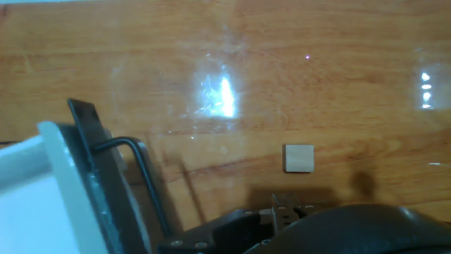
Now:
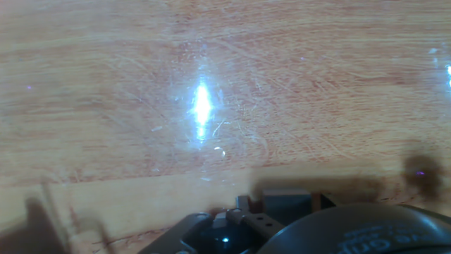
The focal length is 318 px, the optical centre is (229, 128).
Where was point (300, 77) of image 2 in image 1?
[310, 76]
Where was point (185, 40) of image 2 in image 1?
[238, 49]
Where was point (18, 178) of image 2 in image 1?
[130, 131]
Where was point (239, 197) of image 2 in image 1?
[269, 149]
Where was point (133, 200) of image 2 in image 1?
[202, 147]
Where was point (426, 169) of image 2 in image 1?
[386, 137]
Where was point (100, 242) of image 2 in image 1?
[180, 172]
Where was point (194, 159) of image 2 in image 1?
[240, 123]
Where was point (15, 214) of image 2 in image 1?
[127, 153]
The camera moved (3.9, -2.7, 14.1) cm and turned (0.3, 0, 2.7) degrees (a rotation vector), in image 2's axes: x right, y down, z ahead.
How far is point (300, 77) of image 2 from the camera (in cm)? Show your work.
In image 1: (310, 76)
Lens distortion: small
Corrected for the turn = (310, 76) rotated by (-0.3, 0, -2.7) degrees = (307, 74)
Parallax in x = 307 - 300 = 7 px, too small to triangulate
Estimated depth ≈ 24.0 cm
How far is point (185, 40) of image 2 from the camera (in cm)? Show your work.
In image 1: (238, 49)
Lens distortion: small
Corrected for the turn = (238, 49) rotated by (-0.3, 0, -2.7) degrees = (234, 50)
Parallax in x = 234 - 185 = 49 px
Pixels from centre = 234 - 229 = 5 px
Depth = (focal length * move right - pixels from centre * move ahead) / parallax = (318 * 3.9 - 5 * 14.1) / 49 = (1240.2 - 70.5) / 49 = 1169.7 / 49 = 23.9 cm
